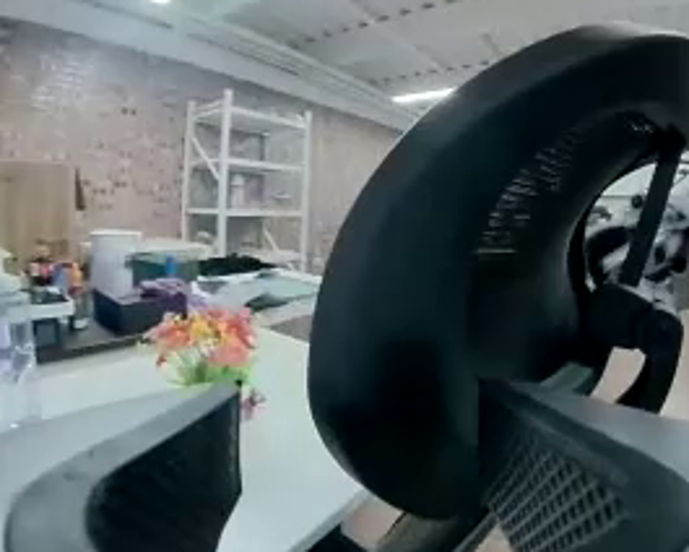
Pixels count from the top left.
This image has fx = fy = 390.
Of the surface at <302, 412> and the surface at <24, 71>, the more remote from the camera is the surface at <24, 71>.
The surface at <89, 71> lies at roughly 2.51 meters from the camera.
Along the camera's viewing axis, the surface at <274, 167> is 3.49 meters out.
